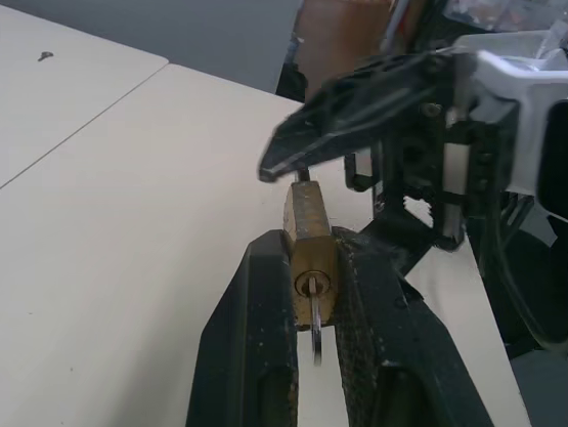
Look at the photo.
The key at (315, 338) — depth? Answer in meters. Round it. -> 0.09 meters
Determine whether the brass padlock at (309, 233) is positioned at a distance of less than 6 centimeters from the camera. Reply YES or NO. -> NO
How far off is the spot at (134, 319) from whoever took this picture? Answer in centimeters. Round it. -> 23 centimeters
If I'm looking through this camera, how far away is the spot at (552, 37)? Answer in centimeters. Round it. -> 17 centimeters
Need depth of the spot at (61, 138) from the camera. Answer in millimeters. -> 351 millimeters
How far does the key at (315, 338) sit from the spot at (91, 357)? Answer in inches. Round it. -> 7 inches
